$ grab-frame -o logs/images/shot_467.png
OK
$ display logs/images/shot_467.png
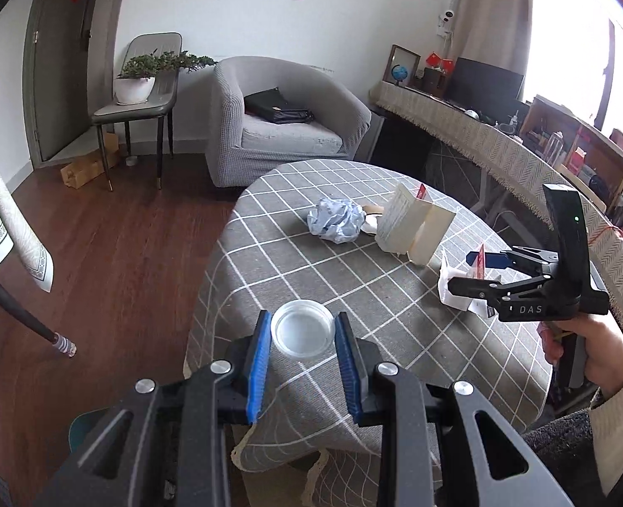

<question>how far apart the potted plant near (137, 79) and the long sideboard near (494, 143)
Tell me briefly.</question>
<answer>As the crow flies, the potted plant near (137, 79) to the long sideboard near (494, 143) is 159.0cm.</answer>
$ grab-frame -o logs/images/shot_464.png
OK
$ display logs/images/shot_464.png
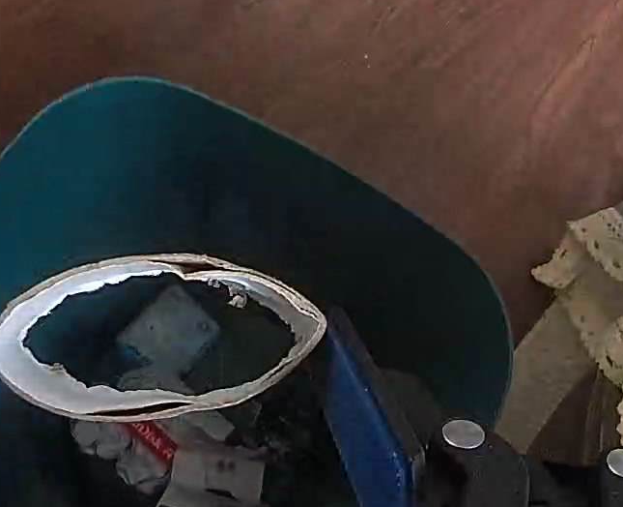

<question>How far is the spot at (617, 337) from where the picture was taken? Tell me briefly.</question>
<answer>The distance between the lens and the spot at (617, 337) is 37.9cm.</answer>
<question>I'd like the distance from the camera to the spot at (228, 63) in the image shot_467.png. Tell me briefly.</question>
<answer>The spot at (228, 63) in the image shot_467.png is at a depth of 96.2cm.</answer>
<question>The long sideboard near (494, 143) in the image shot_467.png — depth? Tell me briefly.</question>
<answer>The long sideboard near (494, 143) in the image shot_467.png sits 77.6cm from the camera.</answer>
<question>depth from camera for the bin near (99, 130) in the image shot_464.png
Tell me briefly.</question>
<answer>The bin near (99, 130) in the image shot_464.png is at a depth of 24.5cm.</answer>
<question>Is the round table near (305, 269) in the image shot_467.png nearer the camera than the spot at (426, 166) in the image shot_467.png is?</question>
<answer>yep</answer>
